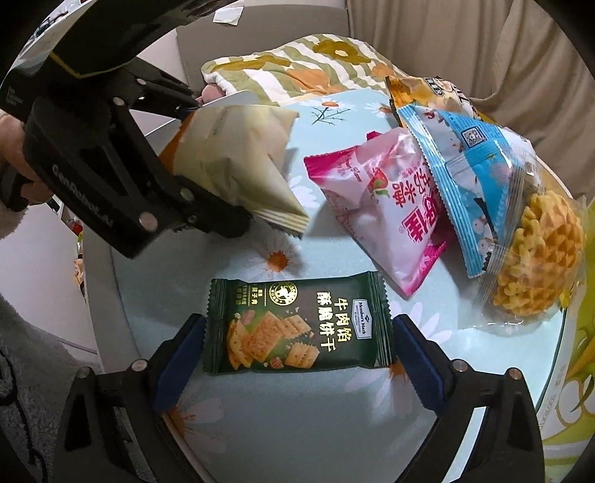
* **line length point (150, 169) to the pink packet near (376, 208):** 10.6 centimetres
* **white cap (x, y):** not in frame
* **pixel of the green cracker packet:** (298, 331)
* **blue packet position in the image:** (461, 149)
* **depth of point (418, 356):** 7.5 centimetres
